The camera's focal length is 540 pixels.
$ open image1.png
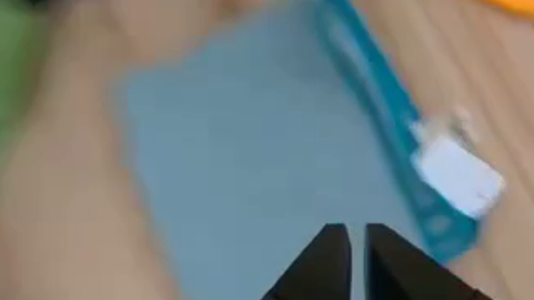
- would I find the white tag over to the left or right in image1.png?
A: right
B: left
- A
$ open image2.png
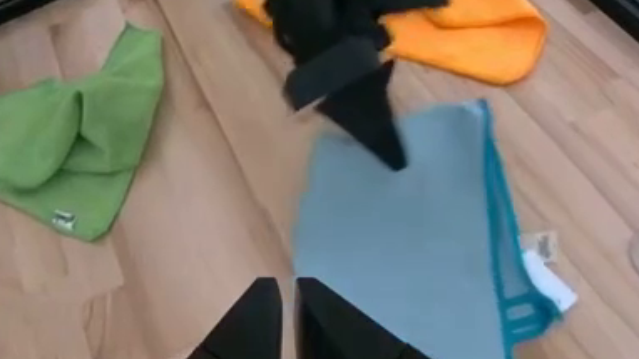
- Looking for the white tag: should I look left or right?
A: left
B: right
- B
